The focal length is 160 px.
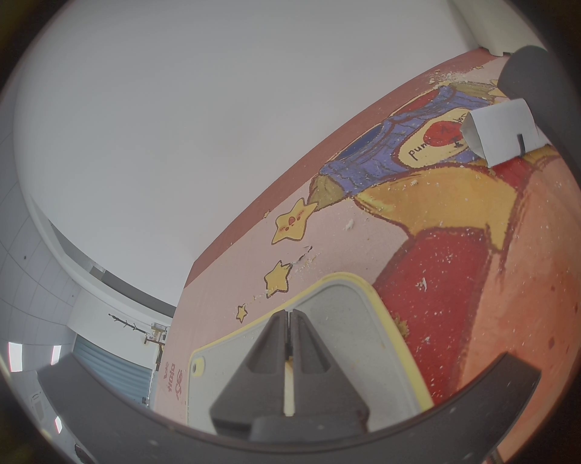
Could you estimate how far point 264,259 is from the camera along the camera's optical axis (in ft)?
0.576

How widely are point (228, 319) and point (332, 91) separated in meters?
0.360

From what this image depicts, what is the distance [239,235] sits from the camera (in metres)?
0.288

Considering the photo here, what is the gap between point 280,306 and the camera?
0.385 ft

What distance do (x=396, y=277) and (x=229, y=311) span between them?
0.177 metres

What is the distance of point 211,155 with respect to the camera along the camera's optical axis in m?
0.271

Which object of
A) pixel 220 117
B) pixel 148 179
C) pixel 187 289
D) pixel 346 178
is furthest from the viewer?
pixel 187 289

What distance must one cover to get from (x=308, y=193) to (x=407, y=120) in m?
0.145

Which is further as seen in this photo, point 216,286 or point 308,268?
point 216,286

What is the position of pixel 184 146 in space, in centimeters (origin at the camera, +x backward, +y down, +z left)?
(-25.3, -17.3, 21.0)

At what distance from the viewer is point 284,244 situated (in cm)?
16.4

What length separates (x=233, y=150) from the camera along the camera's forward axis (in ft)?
0.880

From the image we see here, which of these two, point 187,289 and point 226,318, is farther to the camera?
point 187,289

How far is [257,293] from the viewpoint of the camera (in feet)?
0.491

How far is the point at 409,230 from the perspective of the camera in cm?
7.8

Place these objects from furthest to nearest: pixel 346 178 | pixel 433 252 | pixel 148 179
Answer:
pixel 148 179 > pixel 346 178 > pixel 433 252

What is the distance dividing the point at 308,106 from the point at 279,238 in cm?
22.3

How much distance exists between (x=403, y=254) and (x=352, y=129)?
21.2 cm

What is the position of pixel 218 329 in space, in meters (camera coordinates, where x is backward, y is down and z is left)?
(-0.163, 0.119, 0.087)

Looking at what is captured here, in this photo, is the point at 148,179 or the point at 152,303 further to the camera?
the point at 152,303

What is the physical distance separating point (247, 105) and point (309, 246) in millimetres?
254

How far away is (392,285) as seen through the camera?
0.071 meters

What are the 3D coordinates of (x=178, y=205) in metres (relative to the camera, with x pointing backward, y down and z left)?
(-0.354, -0.070, 0.291)
